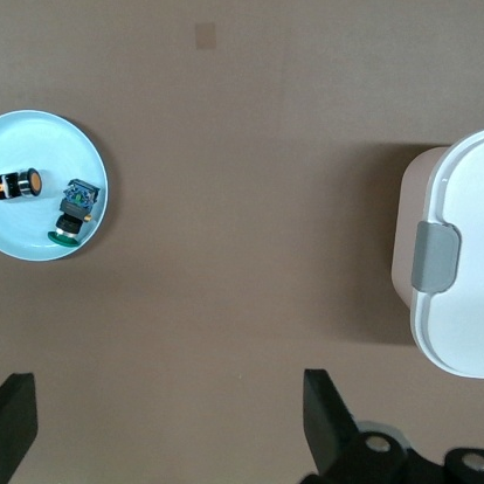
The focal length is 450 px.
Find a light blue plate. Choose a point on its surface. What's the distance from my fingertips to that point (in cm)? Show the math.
Where the fingertips would meet: pixel (172, 379), depth ~ 16.4 cm
Light blue plate: pixel (22, 139), depth ~ 55.9 cm
Forward = object depth - fingertip depth = 55.9 - 16.4 = 39.5 cm
Right of the fingertips ~ -21.0 cm
Down from the fingertips ~ -14.7 cm
Total distance = sqrt(forward**2 + right**2 + down**2) = sqrt(39.5**2 + (-21.0)**2 + (-14.7)**2) = 47.1 cm
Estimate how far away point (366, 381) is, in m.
0.593
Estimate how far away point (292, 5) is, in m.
0.523
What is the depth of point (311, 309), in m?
0.580
